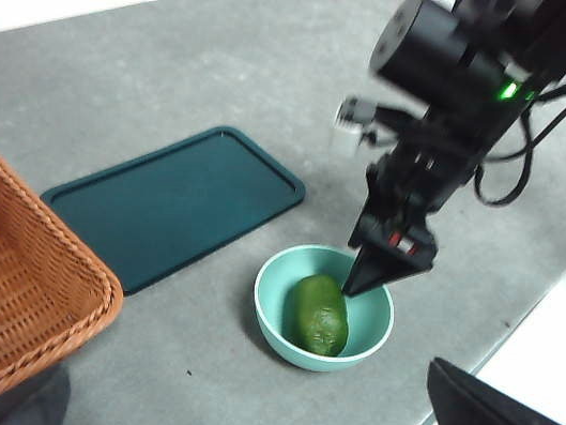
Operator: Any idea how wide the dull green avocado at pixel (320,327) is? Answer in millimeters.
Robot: 45
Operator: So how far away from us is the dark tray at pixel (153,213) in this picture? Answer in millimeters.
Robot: 529
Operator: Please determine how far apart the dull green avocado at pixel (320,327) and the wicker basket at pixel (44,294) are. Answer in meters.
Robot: 0.246
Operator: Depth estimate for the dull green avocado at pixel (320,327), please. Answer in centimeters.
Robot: 41.4
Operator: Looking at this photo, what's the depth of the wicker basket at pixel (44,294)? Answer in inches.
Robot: 17.1
